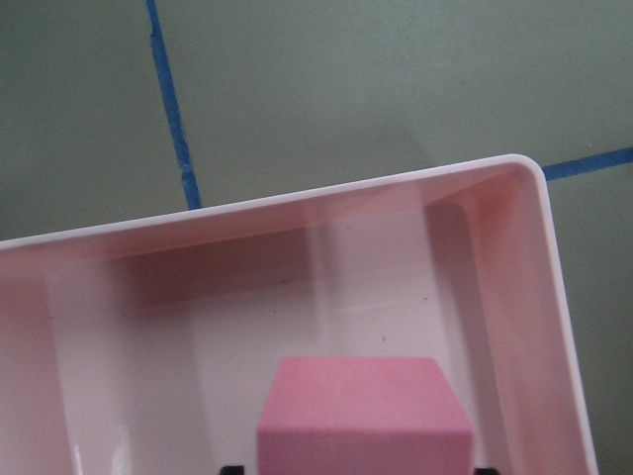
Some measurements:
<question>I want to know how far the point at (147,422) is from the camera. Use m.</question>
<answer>0.324</answer>
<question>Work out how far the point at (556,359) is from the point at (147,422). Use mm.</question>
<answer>267</answer>
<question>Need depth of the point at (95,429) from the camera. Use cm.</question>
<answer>32.6</answer>
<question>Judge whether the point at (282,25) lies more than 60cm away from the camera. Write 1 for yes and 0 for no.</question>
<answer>0</answer>
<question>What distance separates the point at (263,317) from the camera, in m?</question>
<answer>0.321</answer>
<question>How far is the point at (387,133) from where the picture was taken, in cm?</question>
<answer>32.2</answer>
